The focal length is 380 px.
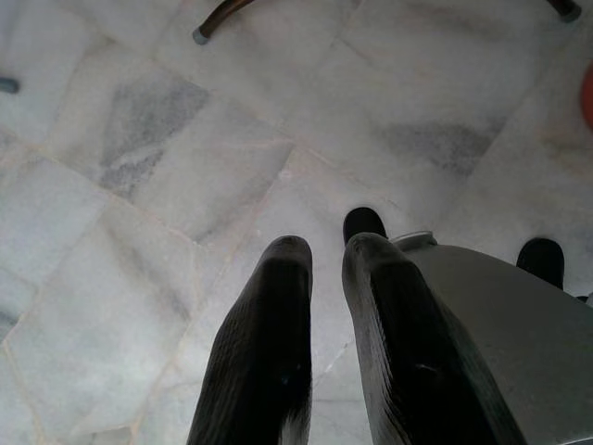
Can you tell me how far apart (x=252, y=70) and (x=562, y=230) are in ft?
1.975

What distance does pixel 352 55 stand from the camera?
0.661 meters

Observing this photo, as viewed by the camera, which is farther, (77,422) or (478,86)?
(77,422)

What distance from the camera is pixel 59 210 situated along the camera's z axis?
2.360 feet

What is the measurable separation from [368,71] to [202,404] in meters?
0.681

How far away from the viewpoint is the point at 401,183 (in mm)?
652

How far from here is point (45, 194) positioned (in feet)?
2.371

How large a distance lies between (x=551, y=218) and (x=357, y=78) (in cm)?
40.7

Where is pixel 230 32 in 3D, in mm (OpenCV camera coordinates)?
(-128, -348, 683)

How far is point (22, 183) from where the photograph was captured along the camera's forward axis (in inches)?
28.65

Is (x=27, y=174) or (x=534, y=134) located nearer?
(x=534, y=134)

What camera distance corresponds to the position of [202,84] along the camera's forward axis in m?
0.689

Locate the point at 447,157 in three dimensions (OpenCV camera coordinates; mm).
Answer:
(252, -115, 646)

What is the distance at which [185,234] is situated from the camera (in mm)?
692

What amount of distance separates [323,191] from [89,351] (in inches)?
21.26

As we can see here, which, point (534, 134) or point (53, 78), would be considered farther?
point (53, 78)

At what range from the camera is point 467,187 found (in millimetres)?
643

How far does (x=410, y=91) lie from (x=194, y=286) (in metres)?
0.519

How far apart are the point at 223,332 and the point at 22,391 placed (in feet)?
2.966

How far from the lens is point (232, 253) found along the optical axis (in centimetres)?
68.2

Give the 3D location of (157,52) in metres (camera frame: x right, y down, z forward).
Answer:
(-0.266, -0.321, 0.700)
